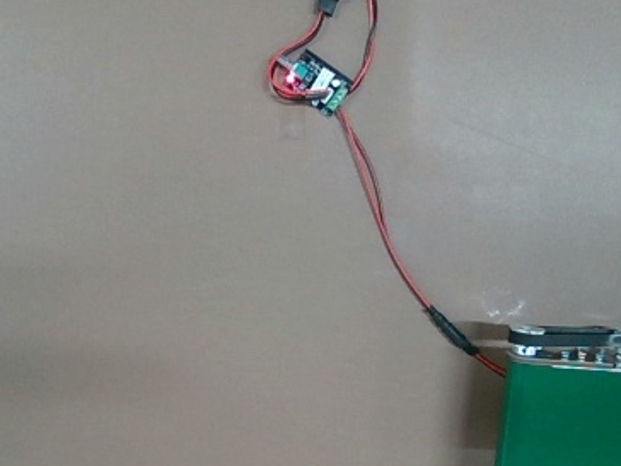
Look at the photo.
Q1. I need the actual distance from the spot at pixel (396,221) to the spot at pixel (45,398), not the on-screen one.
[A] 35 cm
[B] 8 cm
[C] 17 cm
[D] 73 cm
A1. [A] 35 cm

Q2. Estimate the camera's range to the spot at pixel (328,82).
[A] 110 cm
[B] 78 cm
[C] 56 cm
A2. [C] 56 cm

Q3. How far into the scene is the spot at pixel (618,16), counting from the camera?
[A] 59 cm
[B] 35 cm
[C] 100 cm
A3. [A] 59 cm

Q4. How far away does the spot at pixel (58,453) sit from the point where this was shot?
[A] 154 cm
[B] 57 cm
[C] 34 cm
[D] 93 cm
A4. [B] 57 cm

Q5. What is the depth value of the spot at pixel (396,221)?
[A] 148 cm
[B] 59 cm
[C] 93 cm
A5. [B] 59 cm

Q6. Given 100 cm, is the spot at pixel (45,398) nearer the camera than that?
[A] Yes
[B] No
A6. [A] Yes

